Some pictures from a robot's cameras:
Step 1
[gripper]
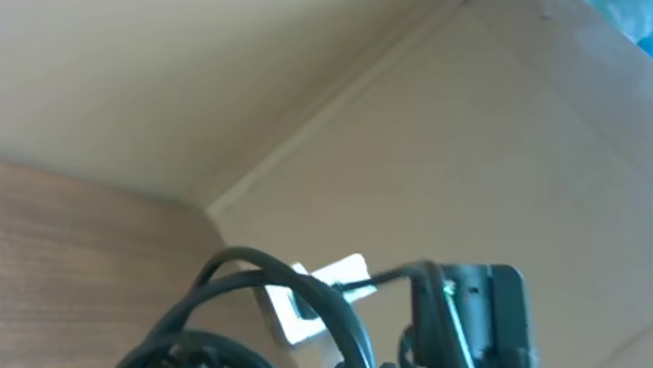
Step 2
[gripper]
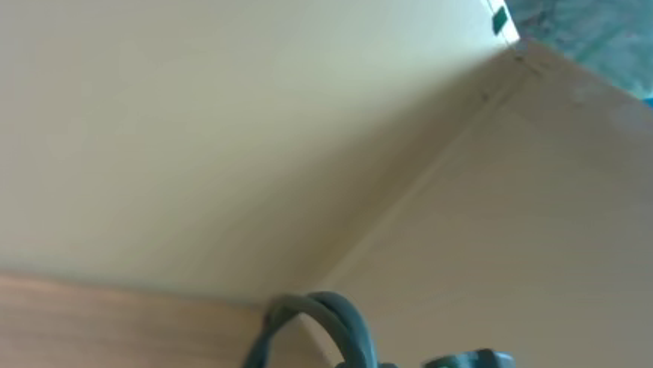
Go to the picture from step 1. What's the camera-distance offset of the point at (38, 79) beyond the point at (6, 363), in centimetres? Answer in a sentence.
Compared with the point at (6, 363), the point at (38, 79) is farther from the lens by 14.7 centimetres.
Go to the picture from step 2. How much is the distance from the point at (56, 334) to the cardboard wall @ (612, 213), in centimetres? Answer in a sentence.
The 3D distance between the point at (56, 334) and the cardboard wall @ (612, 213) comes to 86.1 centimetres.
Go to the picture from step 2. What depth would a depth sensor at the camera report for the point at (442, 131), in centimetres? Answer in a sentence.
Measured from the camera, the point at (442, 131) is 102.2 centimetres away.
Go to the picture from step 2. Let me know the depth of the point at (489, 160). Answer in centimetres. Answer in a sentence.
The picture puts the point at (489, 160) at a depth of 96.8 centimetres.
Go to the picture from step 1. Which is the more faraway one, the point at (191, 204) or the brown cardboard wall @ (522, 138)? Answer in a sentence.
Seen from the camera, of the point at (191, 204) and the brown cardboard wall @ (522, 138) the further one is the point at (191, 204).
